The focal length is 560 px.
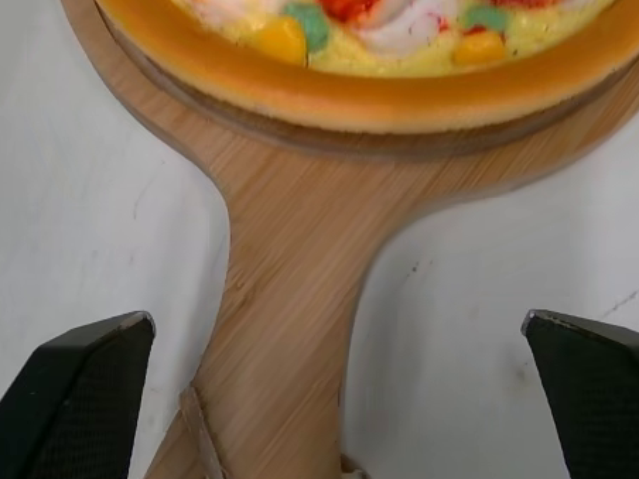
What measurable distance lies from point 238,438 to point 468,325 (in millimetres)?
63

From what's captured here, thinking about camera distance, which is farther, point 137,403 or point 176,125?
point 176,125

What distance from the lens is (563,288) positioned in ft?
0.464

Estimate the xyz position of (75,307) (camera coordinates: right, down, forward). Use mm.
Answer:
(-64, 18, 142)

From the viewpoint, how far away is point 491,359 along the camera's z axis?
13.6 cm

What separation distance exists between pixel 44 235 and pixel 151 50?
5.9 cm

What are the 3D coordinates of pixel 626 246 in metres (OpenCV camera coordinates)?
(0.080, 0.002, 0.146)

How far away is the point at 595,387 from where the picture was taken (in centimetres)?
8.2

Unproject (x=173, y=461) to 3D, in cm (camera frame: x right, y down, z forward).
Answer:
(-3.1, 4.8, 11.5)

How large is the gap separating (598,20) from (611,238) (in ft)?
0.175

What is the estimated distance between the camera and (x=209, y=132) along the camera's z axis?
14.2cm

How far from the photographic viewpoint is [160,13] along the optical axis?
0.442 ft

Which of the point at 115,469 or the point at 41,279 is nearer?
the point at 115,469

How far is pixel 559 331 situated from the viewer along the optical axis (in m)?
0.093

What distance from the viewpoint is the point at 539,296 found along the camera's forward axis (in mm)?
141

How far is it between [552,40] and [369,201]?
0.179ft

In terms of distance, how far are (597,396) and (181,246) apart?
106 mm

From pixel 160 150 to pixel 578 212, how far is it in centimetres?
11.5

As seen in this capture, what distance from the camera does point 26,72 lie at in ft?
0.547

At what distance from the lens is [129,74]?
15.0 cm

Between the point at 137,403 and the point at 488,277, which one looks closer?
the point at 137,403

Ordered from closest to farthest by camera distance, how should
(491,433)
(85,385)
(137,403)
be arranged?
(85,385)
(137,403)
(491,433)

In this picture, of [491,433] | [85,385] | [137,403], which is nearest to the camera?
[85,385]
